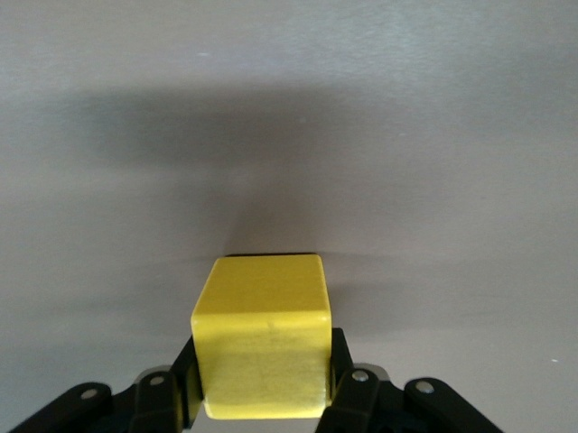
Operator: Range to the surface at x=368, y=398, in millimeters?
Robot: 102 mm.
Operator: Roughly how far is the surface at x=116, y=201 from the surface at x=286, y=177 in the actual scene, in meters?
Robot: 0.076 m.
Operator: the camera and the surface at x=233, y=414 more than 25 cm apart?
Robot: No.
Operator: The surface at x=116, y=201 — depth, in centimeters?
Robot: 15.3 cm.
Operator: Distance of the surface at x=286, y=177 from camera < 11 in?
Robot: Yes.
